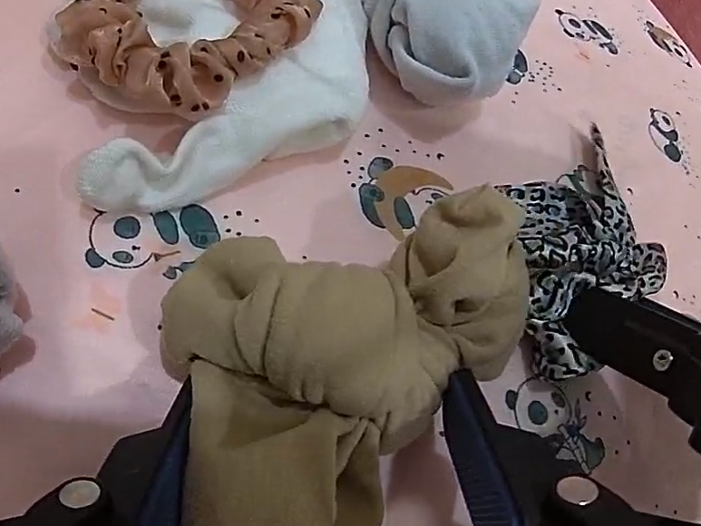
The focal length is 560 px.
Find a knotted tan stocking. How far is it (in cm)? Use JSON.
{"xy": [319, 366], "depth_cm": 9.8}
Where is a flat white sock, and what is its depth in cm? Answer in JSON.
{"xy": [247, 140], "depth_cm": 14.1}
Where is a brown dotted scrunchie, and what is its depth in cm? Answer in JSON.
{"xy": [183, 31], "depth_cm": 14.4}
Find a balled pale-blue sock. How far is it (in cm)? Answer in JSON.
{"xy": [446, 22], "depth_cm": 14.7}
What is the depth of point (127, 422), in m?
0.116
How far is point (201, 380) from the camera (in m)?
0.105
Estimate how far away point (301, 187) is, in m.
0.156
